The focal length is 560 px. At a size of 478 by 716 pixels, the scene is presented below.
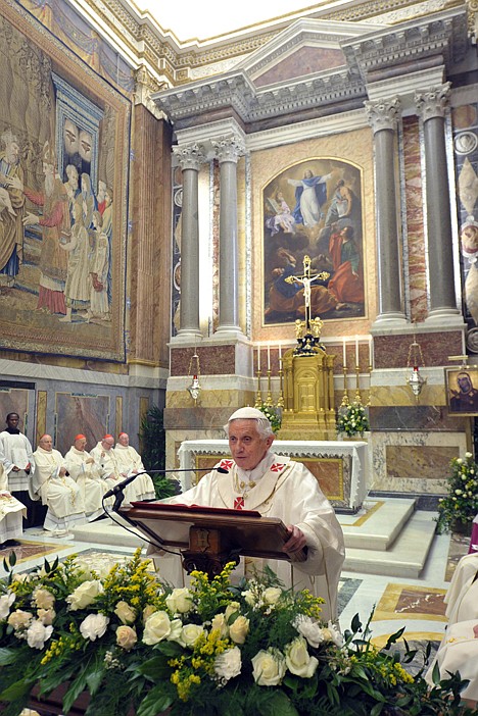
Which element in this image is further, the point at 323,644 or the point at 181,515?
the point at 181,515

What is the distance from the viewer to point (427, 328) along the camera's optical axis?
34.3 ft

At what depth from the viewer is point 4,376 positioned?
940 centimetres

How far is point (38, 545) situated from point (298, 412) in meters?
5.45

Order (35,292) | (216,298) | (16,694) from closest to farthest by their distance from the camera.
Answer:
(16,694) < (35,292) < (216,298)

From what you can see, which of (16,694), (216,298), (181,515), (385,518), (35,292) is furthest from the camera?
(216,298)

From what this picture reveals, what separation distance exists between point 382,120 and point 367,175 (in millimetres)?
1183

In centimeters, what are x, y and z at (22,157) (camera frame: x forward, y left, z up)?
(1005, 387, 359)

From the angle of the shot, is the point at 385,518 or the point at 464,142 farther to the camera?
the point at 464,142

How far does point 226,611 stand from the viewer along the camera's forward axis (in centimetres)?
176

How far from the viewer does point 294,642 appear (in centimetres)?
162

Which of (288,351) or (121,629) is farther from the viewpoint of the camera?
(288,351)

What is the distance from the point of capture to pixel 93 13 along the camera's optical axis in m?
12.2

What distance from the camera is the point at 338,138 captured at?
12.5 metres

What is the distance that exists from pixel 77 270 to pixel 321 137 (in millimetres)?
6189

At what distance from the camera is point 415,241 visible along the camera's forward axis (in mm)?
11500

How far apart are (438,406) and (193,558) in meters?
8.52

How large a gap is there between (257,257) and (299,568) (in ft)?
35.3

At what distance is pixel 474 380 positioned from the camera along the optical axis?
356 inches

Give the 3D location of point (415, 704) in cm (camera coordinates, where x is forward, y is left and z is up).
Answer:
(155, -49, -96)

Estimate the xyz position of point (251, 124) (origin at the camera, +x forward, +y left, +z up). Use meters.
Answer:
(13.45, -0.31, 5.59)

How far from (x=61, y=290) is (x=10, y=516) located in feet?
15.6

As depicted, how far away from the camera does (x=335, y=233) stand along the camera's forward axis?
40.0 feet
